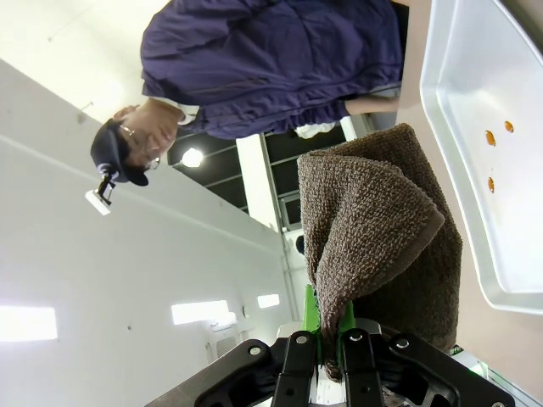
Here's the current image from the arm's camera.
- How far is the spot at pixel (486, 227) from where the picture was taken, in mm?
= 363
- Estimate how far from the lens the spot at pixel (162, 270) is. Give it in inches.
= 99.9
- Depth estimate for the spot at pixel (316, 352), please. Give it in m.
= 0.095
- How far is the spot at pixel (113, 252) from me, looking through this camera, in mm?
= 2030
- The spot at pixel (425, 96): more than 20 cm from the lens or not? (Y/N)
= Y
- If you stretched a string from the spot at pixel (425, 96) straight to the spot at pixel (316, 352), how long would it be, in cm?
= 46.8
